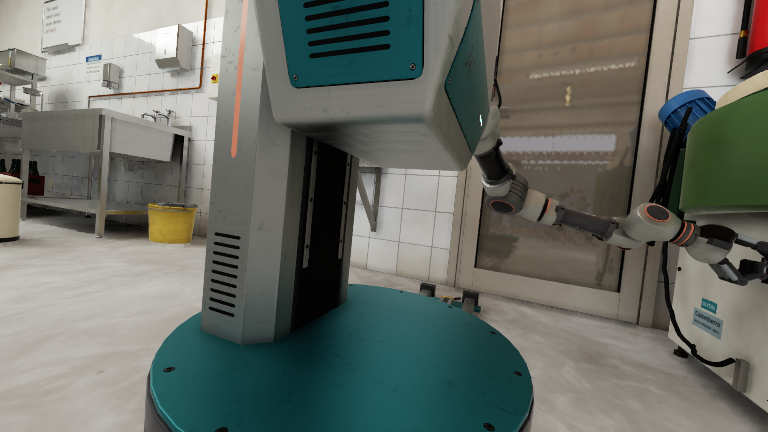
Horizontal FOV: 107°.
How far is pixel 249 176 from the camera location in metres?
0.315

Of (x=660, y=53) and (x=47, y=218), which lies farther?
(x=47, y=218)

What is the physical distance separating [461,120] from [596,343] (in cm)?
114.7

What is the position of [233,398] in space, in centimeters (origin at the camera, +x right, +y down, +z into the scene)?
(-12.4, 15.0, 23.5)

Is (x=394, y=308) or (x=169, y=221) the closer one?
(x=394, y=308)

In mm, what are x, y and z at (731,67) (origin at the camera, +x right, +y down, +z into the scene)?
(1406, -601, 1157)

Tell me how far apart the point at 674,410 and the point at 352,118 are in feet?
3.307

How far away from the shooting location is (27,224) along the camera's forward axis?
7.455 feet

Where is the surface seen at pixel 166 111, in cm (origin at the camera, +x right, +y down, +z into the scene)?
(-201.1, -96.6, 264.5)

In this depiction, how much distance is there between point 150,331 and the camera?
0.814 m

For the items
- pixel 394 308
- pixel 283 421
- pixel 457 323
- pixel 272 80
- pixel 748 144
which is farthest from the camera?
pixel 748 144

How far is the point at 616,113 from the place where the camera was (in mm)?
1320

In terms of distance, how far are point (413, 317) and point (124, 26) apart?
4.156 m

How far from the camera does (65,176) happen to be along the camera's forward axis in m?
3.266

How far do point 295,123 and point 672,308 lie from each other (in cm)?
128.6

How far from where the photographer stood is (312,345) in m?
0.332

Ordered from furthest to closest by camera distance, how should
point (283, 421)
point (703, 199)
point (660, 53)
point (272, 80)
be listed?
1. point (660, 53)
2. point (703, 199)
3. point (272, 80)
4. point (283, 421)

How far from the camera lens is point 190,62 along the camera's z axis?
8.261 feet

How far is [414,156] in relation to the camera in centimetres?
37.1

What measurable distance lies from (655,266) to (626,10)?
1162 millimetres

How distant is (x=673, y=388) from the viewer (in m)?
0.781

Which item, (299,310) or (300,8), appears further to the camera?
(299,310)

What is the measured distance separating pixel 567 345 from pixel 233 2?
4.114 feet
